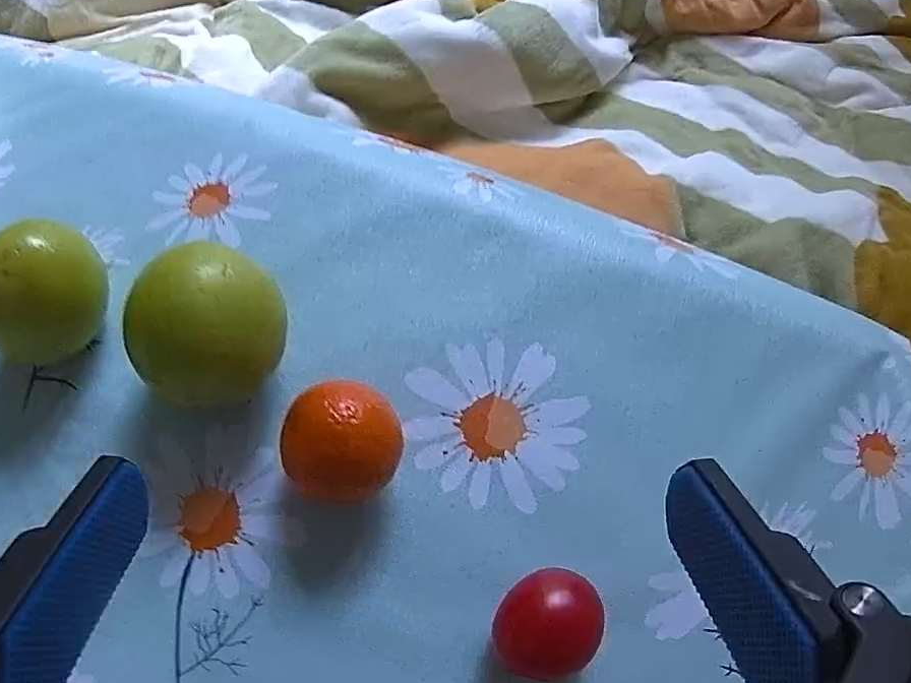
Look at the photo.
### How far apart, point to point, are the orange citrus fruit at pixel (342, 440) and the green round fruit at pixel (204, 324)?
5.1 centimetres

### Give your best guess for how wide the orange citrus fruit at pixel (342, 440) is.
3.6 centimetres

